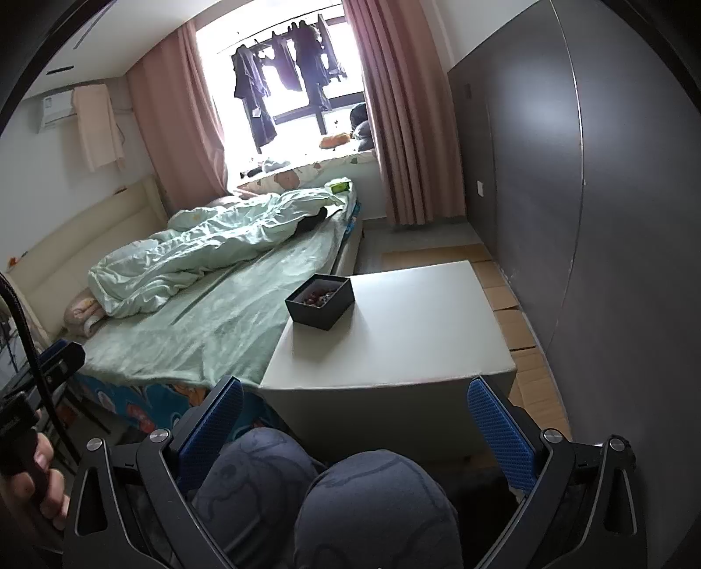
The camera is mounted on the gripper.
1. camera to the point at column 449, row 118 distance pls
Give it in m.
1.445 m
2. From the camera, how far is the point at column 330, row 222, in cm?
117.1 cm
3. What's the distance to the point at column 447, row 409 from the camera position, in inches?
16.5 in
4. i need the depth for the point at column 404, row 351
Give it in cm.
45.1 cm
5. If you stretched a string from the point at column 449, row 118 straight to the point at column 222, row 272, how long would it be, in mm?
1693 mm
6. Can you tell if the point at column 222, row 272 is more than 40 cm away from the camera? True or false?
True
